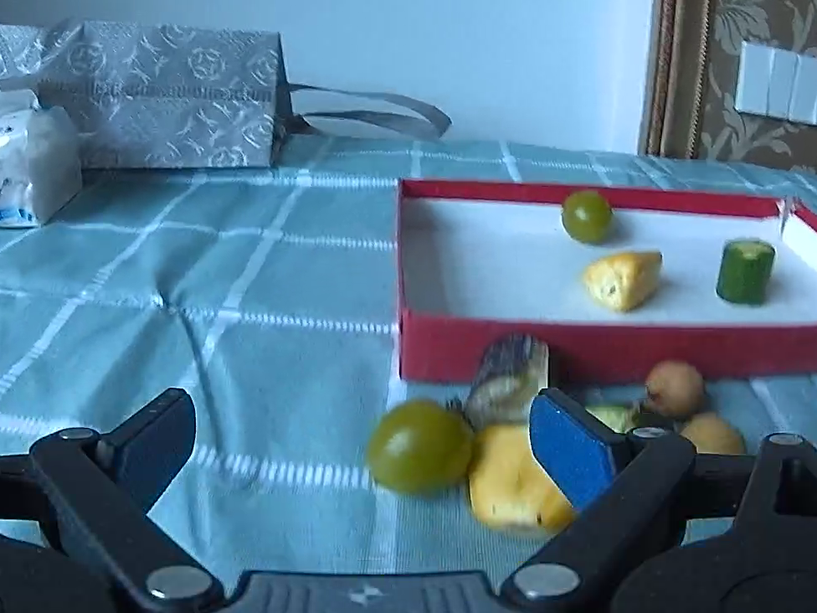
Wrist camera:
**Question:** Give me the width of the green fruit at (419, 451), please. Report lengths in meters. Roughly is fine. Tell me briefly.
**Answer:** Around 0.03 m across.

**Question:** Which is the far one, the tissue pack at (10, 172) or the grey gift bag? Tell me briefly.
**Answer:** It's the grey gift bag.

